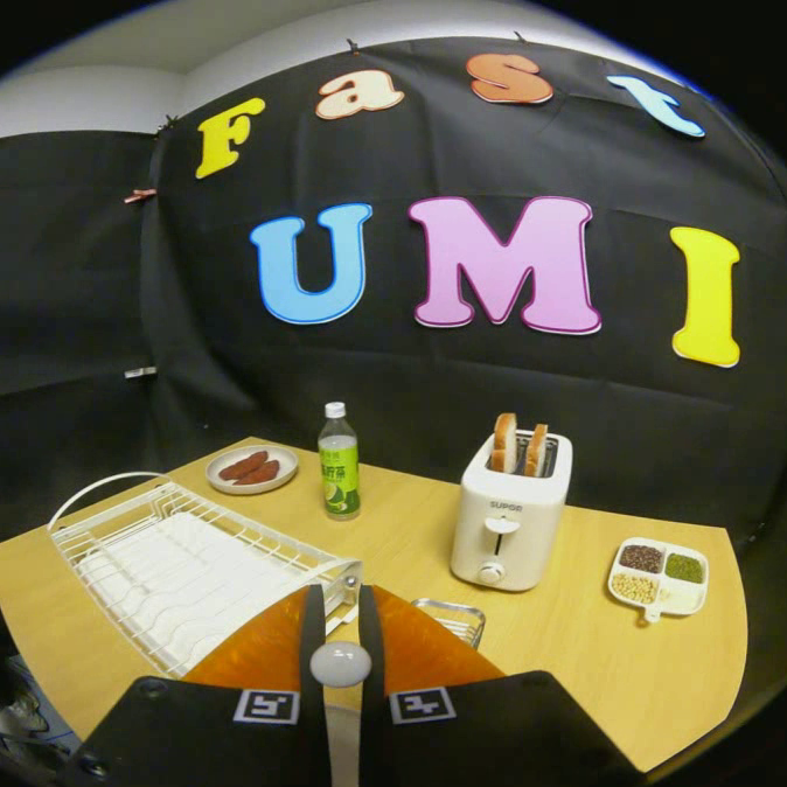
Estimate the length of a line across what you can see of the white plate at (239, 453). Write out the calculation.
Real span ≈ 19.3 cm
Opposite edges: (207, 477), (298, 462)
Span in the image = sqrt((298 - 207)^2 + (477 - 462)^2) = 92 px
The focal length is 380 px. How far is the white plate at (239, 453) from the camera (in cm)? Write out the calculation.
Distance from the camera = focal length * real span / span in the image = 380 * 19.3 / 92 = 79.7 cm
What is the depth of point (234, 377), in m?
0.959
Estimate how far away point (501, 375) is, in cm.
65.2
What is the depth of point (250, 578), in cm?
45.9
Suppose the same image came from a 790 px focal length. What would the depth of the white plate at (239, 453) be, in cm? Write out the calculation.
Distance from the camera = focal length * real span / span in the image = 790 * 19.3 / 92 = 165.7 cm
